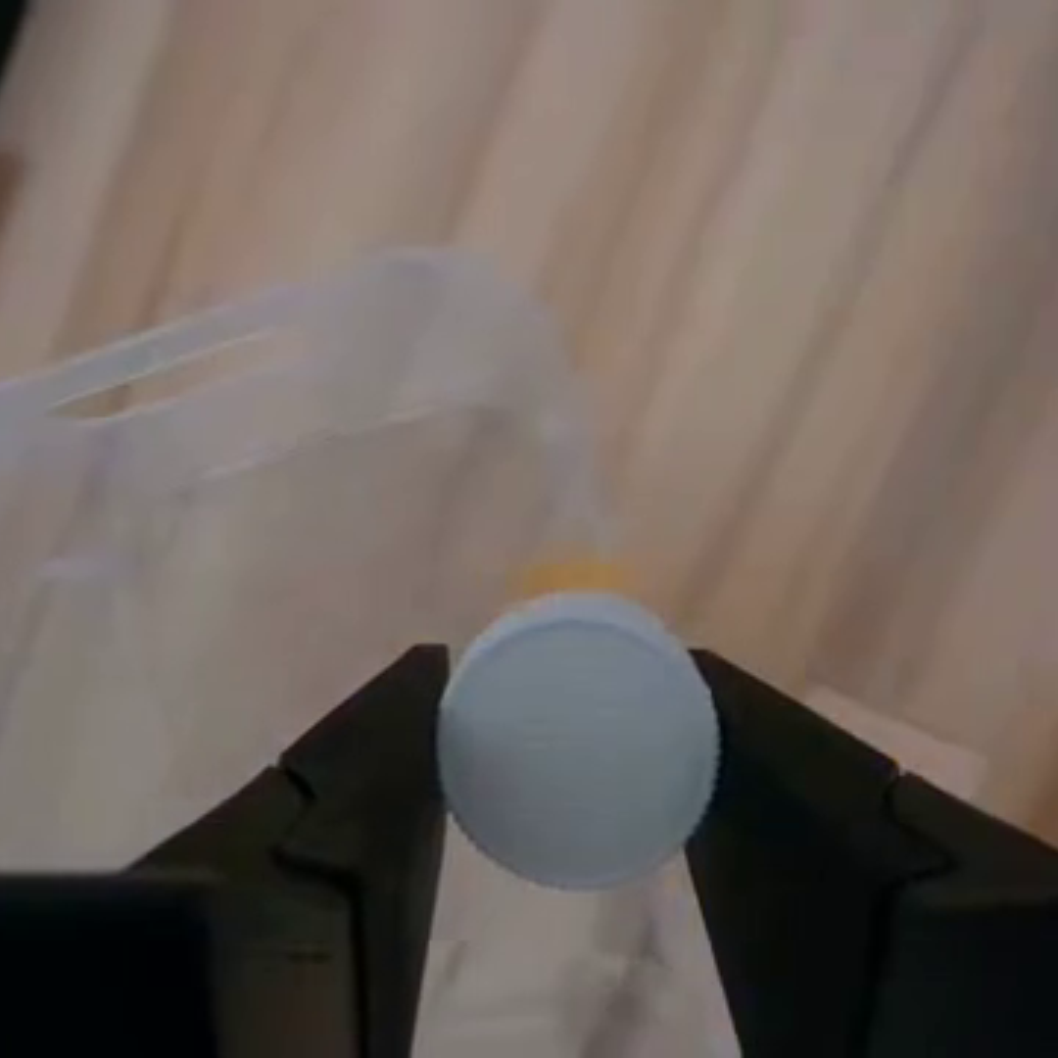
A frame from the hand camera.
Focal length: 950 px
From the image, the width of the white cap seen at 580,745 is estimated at 2.5 centimetres.
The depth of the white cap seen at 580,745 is 8.6 centimetres.
